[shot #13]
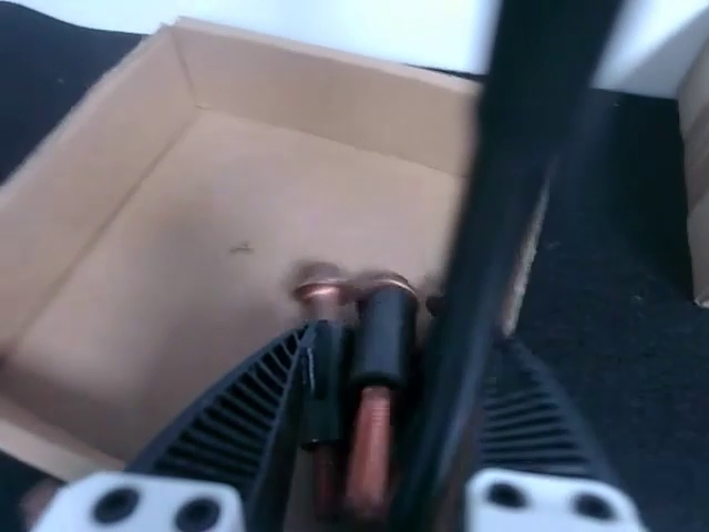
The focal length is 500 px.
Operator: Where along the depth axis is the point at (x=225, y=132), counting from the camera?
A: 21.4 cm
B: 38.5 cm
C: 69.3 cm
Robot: A: 21.4 cm
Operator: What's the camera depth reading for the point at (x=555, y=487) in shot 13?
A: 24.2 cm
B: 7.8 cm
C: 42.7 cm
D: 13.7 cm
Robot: B: 7.8 cm
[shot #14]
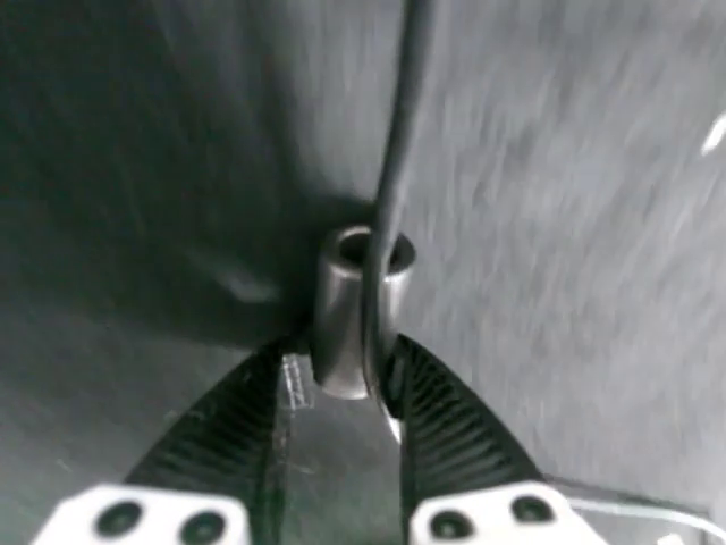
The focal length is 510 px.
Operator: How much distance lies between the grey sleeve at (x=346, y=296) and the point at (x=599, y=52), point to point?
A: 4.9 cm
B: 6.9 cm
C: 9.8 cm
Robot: B: 6.9 cm
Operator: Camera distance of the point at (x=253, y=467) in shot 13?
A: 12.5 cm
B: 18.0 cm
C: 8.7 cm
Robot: C: 8.7 cm
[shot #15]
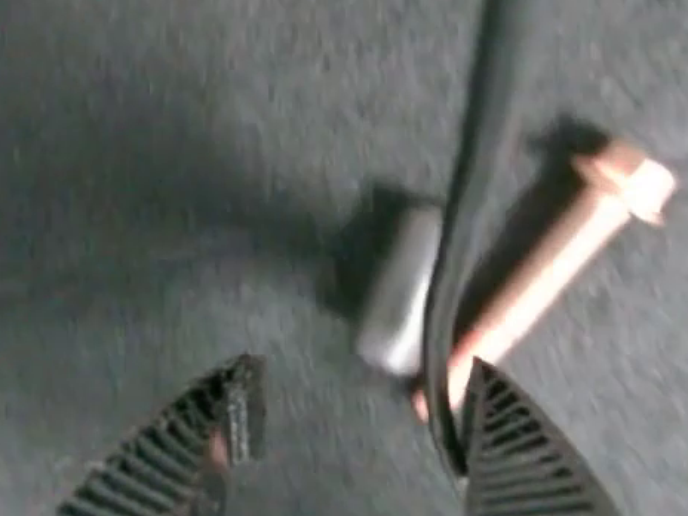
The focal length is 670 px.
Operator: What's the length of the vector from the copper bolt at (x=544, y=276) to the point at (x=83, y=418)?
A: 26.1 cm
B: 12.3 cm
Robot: B: 12.3 cm
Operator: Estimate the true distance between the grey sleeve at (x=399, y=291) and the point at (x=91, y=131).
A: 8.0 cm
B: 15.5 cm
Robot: A: 8.0 cm
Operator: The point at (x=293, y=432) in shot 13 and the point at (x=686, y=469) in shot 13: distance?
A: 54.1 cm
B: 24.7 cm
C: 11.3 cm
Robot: C: 11.3 cm
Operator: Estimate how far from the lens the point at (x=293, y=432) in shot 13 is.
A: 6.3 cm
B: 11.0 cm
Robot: B: 11.0 cm
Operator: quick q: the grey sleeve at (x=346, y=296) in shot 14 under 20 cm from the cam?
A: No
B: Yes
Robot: B: Yes
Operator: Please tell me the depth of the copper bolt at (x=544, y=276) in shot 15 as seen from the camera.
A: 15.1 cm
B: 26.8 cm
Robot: A: 15.1 cm
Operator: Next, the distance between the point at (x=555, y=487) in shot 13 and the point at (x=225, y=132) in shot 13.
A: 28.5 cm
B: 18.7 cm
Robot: B: 18.7 cm
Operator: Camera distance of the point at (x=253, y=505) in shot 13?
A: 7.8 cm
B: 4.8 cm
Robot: A: 7.8 cm
